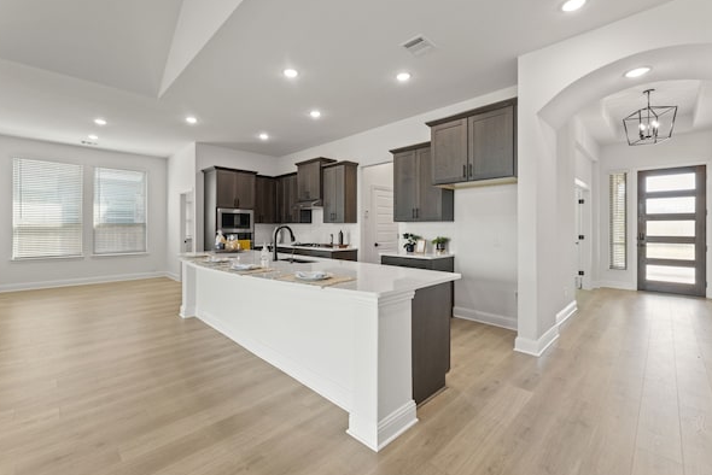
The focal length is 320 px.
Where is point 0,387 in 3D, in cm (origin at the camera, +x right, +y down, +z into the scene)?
(-275, 116, 242)

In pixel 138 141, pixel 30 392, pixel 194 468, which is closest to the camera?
pixel 194 468

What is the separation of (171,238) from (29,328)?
3.86m

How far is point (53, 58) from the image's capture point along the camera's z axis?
3.28 m

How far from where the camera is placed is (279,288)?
9.01 feet

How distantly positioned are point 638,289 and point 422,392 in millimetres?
6244

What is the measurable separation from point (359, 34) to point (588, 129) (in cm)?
475

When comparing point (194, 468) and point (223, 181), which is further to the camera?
point (223, 181)

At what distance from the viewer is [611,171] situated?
6.36m

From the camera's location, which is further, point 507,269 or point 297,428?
point 507,269

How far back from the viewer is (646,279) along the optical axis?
6110 millimetres

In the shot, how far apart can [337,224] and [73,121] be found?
4.71m

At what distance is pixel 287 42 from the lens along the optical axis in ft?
9.15

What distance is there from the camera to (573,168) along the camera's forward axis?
175 inches

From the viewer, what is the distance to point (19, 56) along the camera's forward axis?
3192 millimetres

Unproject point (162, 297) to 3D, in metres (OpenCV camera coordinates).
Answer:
(-3.40, 1.04, 5.52)

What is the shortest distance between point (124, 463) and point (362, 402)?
1.29 metres

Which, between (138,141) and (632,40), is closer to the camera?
(632,40)

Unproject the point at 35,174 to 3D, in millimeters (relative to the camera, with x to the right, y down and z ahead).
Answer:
(-6389, -1265, 6155)

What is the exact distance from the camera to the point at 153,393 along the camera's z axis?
2.37m

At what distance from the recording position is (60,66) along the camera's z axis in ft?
11.2

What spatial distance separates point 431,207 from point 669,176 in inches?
193

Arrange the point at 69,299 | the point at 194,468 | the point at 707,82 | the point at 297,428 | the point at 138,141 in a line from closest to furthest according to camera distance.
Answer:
the point at 194,468 < the point at 297,428 < the point at 707,82 < the point at 69,299 < the point at 138,141
